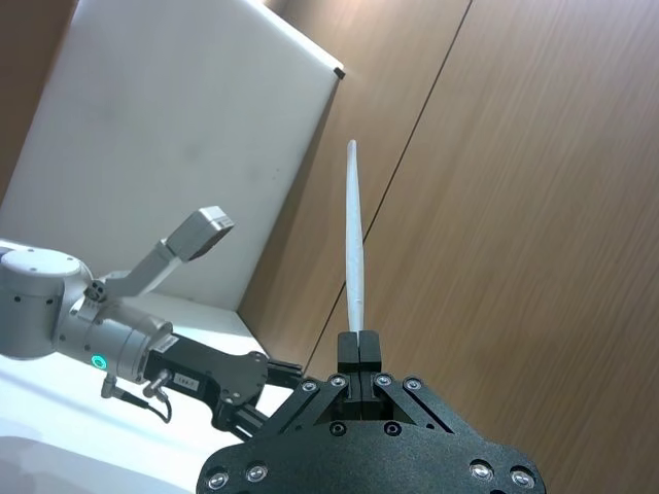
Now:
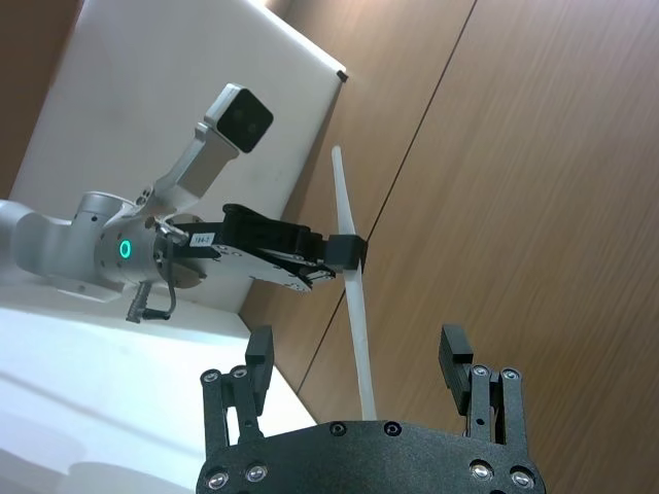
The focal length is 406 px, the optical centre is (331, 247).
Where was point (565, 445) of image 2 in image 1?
[564, 437]
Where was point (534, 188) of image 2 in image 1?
[533, 182]
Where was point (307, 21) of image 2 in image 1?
[304, 18]
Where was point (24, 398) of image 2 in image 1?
[22, 395]
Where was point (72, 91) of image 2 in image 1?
[68, 87]
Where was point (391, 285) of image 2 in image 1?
[390, 281]
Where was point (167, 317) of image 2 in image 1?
moved
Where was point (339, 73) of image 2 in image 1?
[336, 70]
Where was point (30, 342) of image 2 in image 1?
hidden
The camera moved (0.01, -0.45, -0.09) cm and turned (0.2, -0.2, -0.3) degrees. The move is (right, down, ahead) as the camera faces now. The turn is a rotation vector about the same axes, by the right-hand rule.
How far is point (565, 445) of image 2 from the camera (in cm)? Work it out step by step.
In image 1: (564, 437)
Lens distortion: small
Without the rotation = (564, 437) rotated by (-0.2, 0.2, 0.3) degrees = (565, 440)
Parallax in y = 440 - 445 = -5 px, too small to triangulate
Estimated depth ≈ 41.2 cm
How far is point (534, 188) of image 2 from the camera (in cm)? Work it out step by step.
In image 1: (533, 182)
Lens distortion: small
Without the rotation = (533, 182) rotated by (-0.2, 0.2, 0.3) degrees = (535, 184)
Parallax in y = 184 - 188 = -4 px, too small to triangulate
Estimated depth ≈ 51.3 cm
